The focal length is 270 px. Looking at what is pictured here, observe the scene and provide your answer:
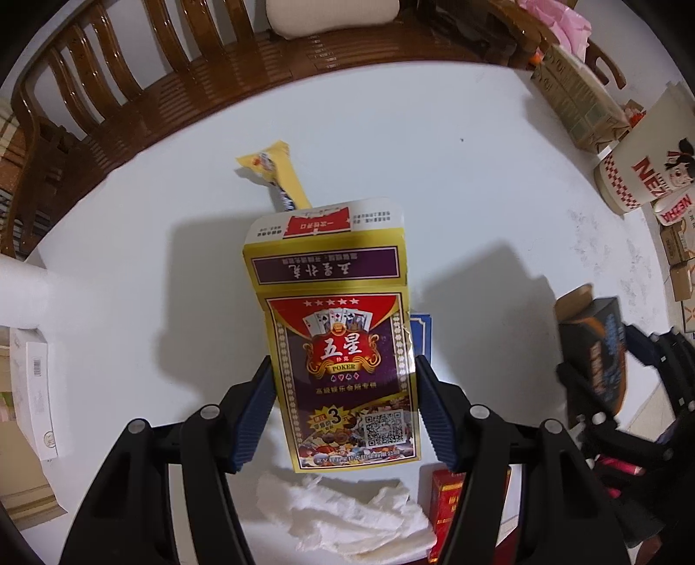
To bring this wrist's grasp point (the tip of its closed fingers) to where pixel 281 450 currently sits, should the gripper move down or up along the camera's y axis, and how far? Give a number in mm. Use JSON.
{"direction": "down", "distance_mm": 78}

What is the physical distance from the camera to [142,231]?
19.4cm

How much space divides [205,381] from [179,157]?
215 millimetres

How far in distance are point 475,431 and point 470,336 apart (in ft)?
0.368

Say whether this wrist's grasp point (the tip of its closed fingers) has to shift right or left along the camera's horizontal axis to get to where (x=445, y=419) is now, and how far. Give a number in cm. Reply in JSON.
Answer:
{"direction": "right", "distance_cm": 3.3}

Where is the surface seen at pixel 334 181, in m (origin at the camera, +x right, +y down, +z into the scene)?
(-0.008, -0.084, 0.191)

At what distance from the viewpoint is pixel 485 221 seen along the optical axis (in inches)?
7.14

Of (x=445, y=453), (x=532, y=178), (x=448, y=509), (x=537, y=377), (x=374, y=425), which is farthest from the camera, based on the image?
(x=532, y=178)

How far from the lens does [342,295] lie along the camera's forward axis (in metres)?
0.099

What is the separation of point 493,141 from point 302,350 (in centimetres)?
24.5

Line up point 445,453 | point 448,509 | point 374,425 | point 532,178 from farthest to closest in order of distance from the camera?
point 532,178 > point 448,509 > point 374,425 > point 445,453

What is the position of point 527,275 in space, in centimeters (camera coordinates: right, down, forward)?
(14.3, -1.3, 17.3)

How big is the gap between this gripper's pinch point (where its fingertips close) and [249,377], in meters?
0.082

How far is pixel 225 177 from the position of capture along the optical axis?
198 millimetres

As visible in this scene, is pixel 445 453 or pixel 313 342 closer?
pixel 445 453

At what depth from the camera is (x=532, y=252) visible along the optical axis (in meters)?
0.176

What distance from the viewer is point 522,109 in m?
0.201

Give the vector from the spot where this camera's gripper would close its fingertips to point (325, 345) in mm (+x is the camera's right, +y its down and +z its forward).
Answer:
(-7, -13, -25)

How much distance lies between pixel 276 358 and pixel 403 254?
2.62 inches

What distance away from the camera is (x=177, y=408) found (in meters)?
0.168

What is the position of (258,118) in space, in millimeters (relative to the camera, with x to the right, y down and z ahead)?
(-84, -167, 208)

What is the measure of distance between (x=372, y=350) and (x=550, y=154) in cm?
27.9

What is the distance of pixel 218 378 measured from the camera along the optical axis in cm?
17.2

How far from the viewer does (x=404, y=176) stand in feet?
0.623

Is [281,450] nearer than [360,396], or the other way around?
[360,396]

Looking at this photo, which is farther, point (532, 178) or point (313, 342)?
point (532, 178)

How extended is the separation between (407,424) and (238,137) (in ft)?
0.849
